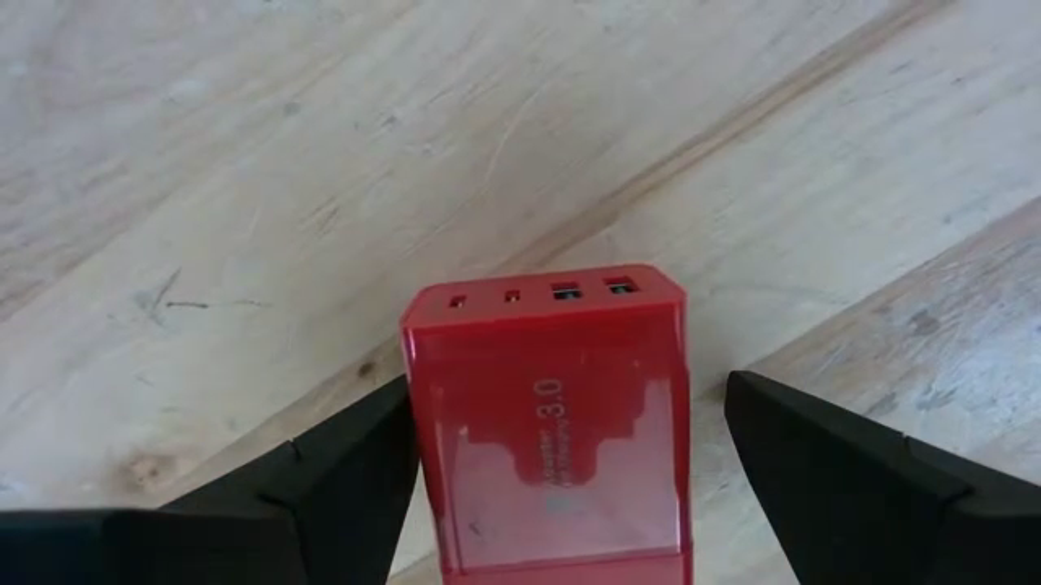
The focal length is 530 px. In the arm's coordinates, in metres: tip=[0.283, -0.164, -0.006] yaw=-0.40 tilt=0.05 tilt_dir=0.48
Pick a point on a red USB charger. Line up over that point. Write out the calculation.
Red USB charger: pixel (548, 426)
Where the gripper would land: (573, 389)
Offset right in the picture ≈ -0.007 m
Offset up in the picture ≈ 0.005 m, after correcting for the viewing angle (in raw pixels, the point is below the landing spot)
Picture right, in the arm's axes = (cos(yaw), sin(yaw)) = (cos(-0.40), sin(-0.40)) = (0.921, -0.389)
Picture up, in the arm's axes = (-sin(yaw), cos(yaw)) = (0.389, 0.921)
Move = offset right × picture right + offset up × picture up = -0.007 × (0.921, -0.389) + 0.005 × (0.389, 0.921) = (-0.005, 0.007) m
Goal = tip + move = (0.283, -0.164) + (-0.005, 0.007) = (0.278, -0.157) m
Length of the move = √((-0.005)² + 0.007²) = 0.009 m
Lined up before moving (within 0.02 m)? 0.009 < 0.02, so yes
